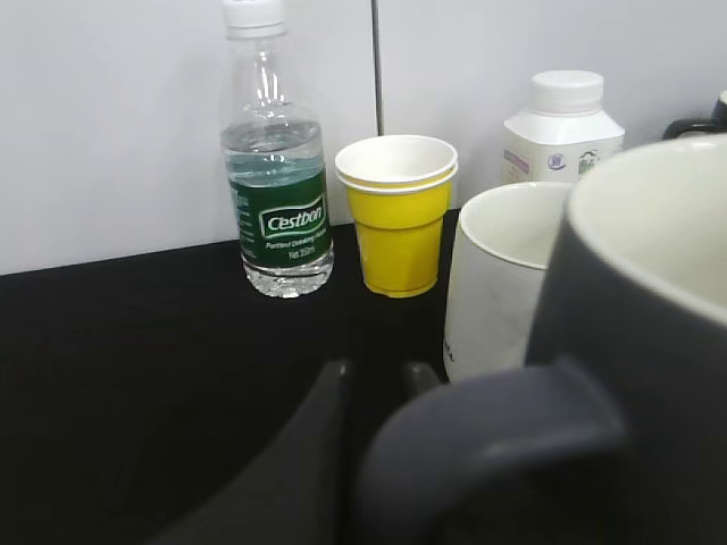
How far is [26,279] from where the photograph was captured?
392mm

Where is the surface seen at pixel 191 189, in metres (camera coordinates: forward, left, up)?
(0.400, 0.123, 0.046)

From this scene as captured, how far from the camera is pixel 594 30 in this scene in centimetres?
40.5

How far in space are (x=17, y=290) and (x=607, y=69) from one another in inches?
17.64

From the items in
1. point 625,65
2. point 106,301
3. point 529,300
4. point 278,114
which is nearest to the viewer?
point 529,300

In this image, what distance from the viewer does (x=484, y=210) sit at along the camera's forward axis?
0.267 m

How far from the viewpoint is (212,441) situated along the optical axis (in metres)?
0.256

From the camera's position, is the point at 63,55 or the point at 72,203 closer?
the point at 63,55

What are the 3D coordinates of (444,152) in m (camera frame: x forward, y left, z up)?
(0.334, -0.048, 0.061)

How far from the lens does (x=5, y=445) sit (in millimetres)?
261

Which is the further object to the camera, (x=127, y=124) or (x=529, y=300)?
(x=127, y=124)

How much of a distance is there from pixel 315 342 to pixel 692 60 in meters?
0.362

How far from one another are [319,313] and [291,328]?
2.1 cm

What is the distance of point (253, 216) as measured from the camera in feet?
1.078

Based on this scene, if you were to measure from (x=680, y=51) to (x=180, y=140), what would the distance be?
37.5cm

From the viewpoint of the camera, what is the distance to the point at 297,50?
37.2 centimetres

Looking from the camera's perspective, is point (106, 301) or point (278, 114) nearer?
point (278, 114)

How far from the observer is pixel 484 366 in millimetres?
240

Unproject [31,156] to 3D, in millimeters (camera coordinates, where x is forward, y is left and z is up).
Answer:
(369, 217, 64)

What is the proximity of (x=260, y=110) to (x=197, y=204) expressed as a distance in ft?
0.403

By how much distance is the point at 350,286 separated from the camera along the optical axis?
35.9cm

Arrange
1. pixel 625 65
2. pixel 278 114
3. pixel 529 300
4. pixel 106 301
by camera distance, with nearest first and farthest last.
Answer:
pixel 529 300 < pixel 278 114 < pixel 106 301 < pixel 625 65
